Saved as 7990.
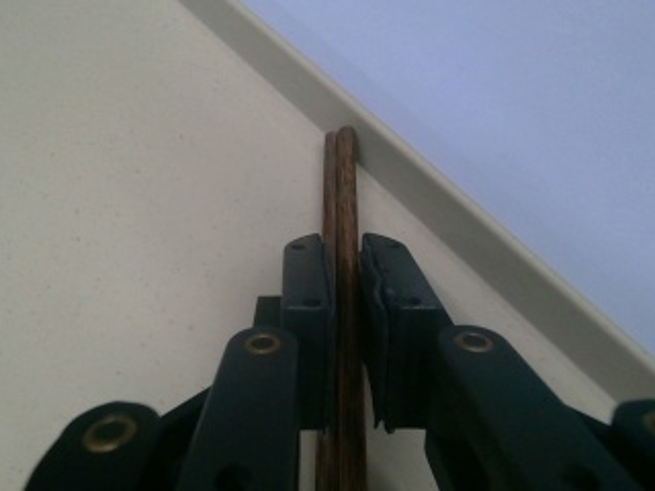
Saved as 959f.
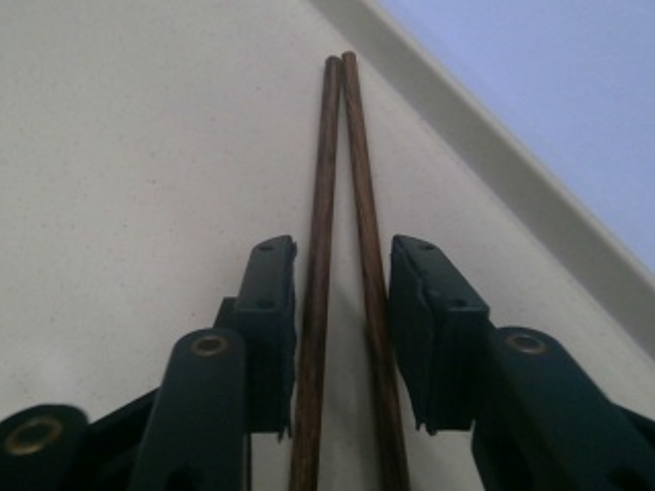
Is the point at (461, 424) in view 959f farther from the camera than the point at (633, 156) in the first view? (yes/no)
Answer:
no
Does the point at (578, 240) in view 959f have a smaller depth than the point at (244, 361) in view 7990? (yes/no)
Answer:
no
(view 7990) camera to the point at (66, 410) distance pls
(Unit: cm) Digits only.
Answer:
10.2
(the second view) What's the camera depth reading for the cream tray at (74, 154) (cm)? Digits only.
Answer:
12.2
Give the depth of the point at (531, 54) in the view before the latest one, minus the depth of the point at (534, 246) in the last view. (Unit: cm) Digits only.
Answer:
3.0
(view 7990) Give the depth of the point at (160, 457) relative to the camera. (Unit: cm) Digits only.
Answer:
5.4
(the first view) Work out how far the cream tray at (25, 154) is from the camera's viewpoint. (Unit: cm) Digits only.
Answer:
12.6
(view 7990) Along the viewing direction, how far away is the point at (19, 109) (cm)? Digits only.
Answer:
13.2
